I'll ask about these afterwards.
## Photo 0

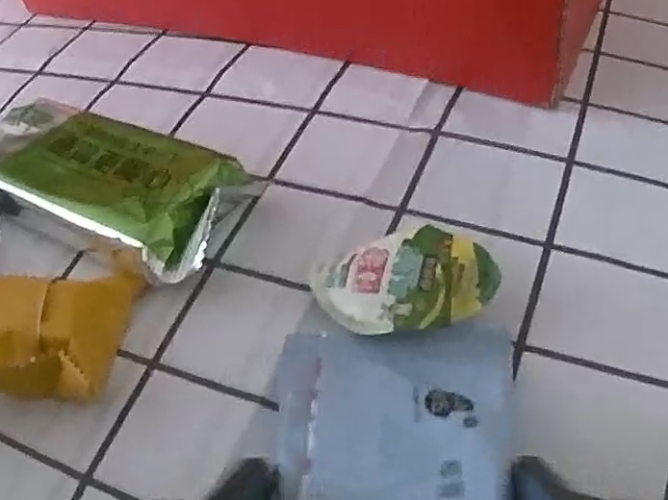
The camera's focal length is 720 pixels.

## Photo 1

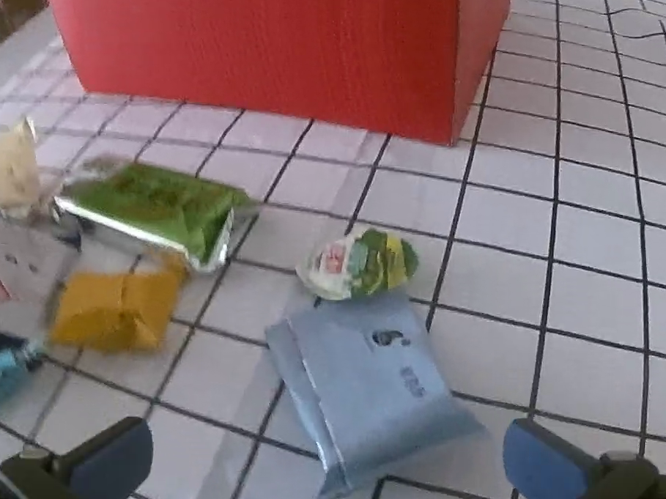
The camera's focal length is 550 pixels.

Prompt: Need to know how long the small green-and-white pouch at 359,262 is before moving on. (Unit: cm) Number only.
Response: 5.0

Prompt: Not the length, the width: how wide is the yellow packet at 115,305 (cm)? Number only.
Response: 3.4

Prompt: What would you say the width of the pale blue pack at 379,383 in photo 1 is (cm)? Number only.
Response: 5.2

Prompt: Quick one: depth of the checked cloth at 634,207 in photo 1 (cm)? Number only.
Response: 24.8

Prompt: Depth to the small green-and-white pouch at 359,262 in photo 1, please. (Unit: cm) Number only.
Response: 22.0

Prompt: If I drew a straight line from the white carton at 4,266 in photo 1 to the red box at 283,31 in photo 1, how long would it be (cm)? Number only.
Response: 17.9

